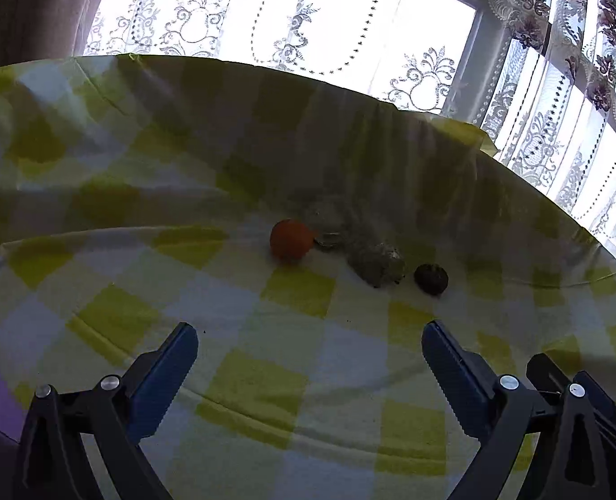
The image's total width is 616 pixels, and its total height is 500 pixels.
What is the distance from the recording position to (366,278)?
277 mm

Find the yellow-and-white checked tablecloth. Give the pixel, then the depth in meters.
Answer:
(300, 421), 0.146 meters

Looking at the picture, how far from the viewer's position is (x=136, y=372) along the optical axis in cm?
6.9

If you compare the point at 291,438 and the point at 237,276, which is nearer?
the point at 291,438

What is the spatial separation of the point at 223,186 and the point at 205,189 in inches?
0.91

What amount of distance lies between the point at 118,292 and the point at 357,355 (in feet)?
0.631

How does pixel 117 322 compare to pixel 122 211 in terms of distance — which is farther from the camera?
pixel 122 211

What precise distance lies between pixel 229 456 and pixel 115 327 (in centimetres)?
11.4

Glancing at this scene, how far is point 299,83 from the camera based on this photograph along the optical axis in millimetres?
273

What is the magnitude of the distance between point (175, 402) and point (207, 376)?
0.028 metres

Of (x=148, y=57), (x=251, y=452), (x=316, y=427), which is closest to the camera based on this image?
(x=251, y=452)

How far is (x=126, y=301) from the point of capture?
173mm

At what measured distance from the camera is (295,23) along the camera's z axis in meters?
0.280

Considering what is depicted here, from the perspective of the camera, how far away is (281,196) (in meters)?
0.325

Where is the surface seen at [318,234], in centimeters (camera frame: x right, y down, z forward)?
(1.1, -1.6, 29.5)

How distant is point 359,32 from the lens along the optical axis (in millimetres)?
273

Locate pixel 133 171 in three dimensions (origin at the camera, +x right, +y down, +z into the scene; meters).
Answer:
(-0.181, -0.082, 0.238)

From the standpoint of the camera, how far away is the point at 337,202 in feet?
0.985
